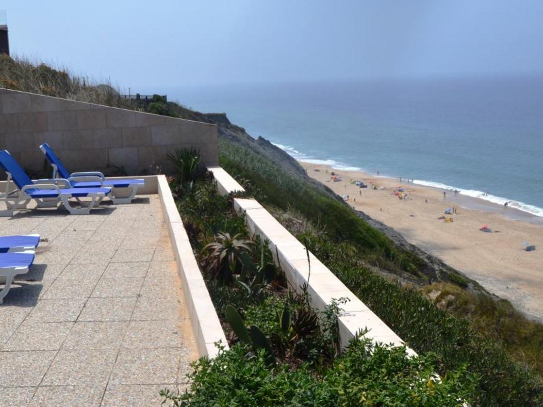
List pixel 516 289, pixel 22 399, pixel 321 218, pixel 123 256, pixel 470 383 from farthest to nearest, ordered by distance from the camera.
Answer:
pixel 516 289, pixel 321 218, pixel 123 256, pixel 22 399, pixel 470 383

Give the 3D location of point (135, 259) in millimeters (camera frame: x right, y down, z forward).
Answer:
(-1484, 610, 8141)

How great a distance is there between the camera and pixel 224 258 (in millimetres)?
7268

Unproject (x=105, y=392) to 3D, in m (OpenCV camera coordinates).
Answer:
(-1.04, 1.19, 4.67)

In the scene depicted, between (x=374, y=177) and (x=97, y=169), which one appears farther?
(x=374, y=177)

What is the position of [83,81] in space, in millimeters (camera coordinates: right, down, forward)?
(-4725, -3063, 18509)

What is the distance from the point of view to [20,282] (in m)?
7.15

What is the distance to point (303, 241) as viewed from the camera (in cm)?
890

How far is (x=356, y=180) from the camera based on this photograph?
5026 cm

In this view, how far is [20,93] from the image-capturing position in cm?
1330

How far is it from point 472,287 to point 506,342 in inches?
325

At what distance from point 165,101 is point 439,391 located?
67.2ft

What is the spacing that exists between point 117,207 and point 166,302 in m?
5.19

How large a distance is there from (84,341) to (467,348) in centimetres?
300

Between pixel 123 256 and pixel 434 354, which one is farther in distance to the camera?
pixel 123 256

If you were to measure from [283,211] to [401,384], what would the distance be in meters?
8.85

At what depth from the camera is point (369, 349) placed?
4.34m

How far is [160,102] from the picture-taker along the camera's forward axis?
22474mm

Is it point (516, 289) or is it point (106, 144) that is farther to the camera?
point (516, 289)

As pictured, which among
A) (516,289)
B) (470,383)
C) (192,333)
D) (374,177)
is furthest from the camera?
(374,177)

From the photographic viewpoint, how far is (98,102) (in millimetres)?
15963

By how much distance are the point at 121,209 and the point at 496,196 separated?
39.8m

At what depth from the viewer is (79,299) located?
21.8ft
